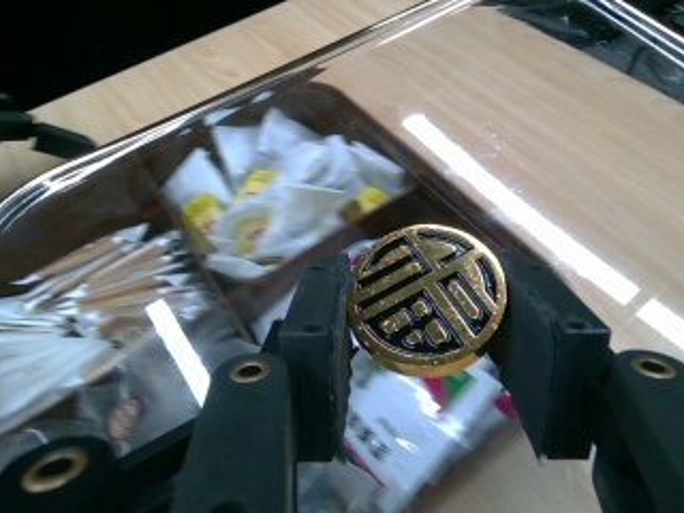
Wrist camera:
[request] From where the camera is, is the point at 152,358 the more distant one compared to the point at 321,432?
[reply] Yes
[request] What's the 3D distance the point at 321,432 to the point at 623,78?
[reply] 16.1 inches
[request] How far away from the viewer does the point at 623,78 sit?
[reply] 14.2 inches
